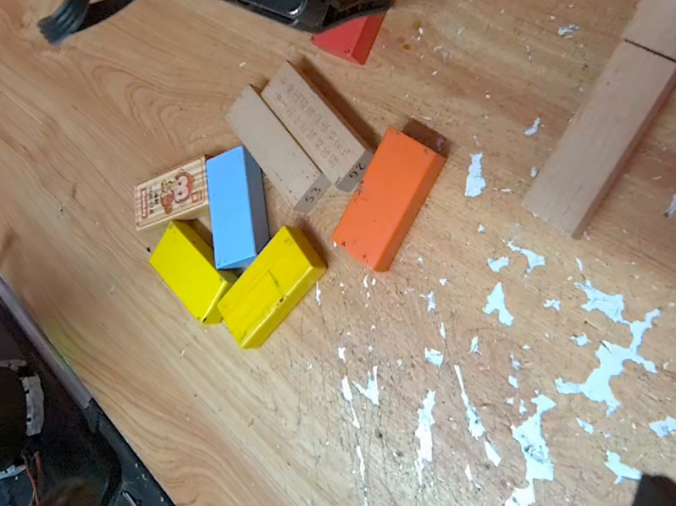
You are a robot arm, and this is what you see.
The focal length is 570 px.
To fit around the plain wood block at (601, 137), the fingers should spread 26 mm.
